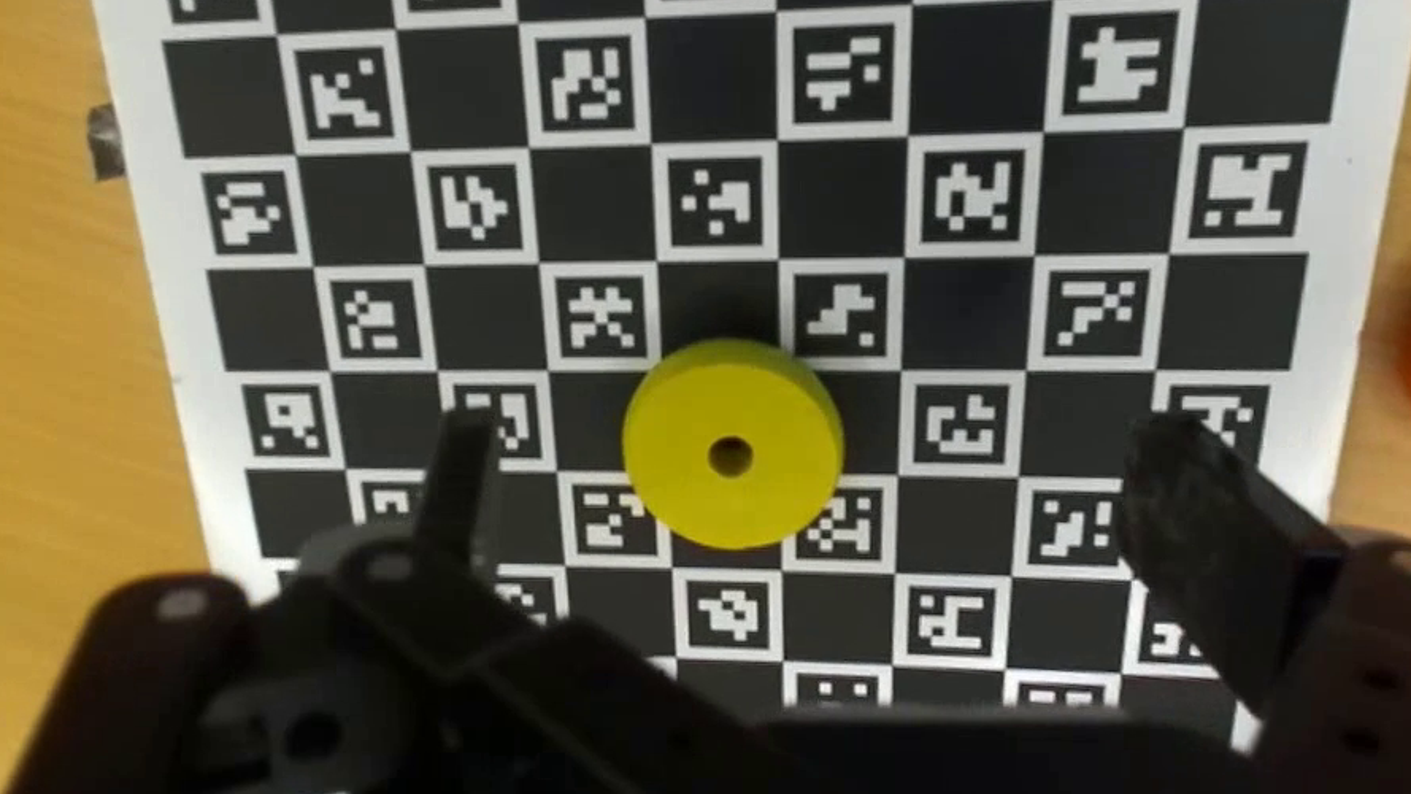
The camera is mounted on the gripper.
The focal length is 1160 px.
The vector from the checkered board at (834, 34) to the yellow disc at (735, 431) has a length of 6 centimeters.
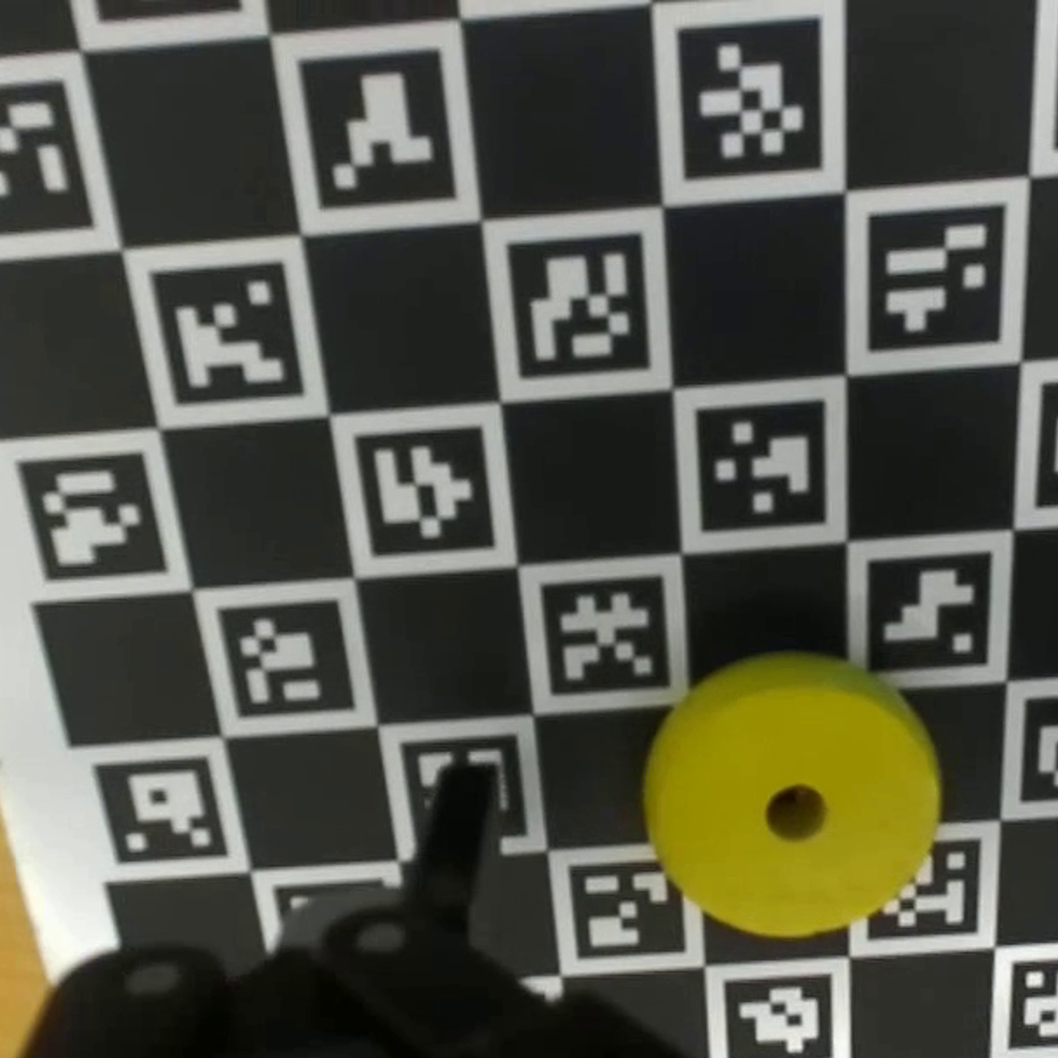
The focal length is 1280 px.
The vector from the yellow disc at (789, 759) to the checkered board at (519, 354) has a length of 6 centimeters.
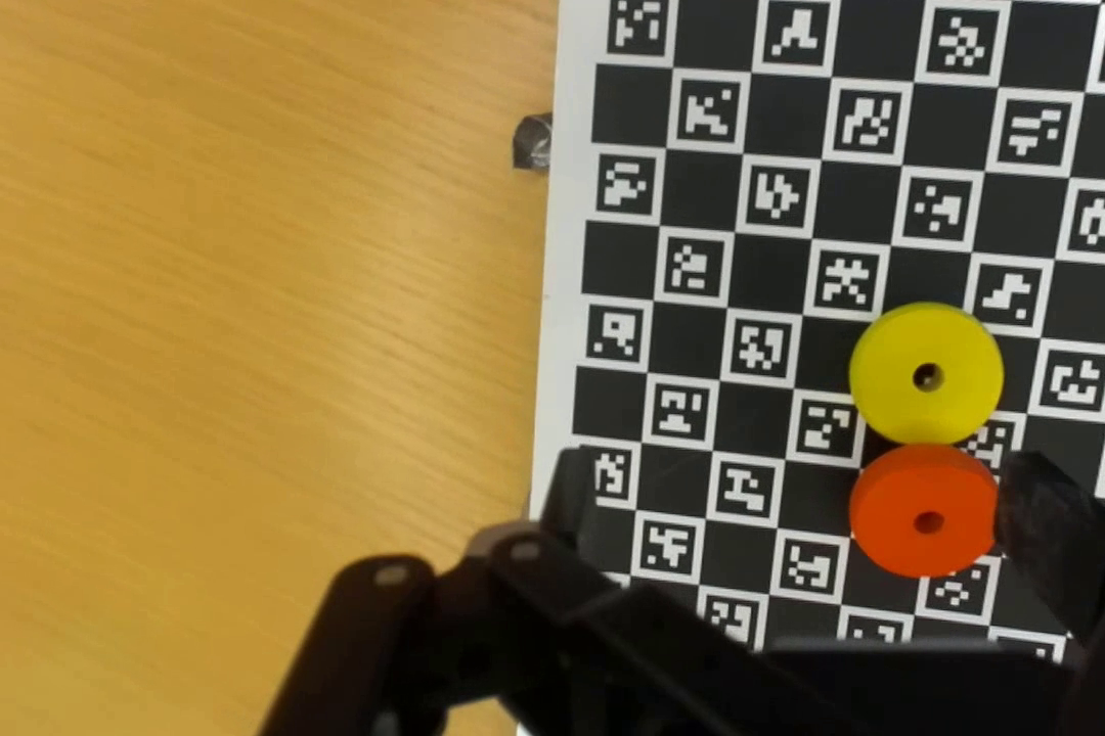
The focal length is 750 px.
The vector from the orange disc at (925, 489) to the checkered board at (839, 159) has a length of 8 centimeters.
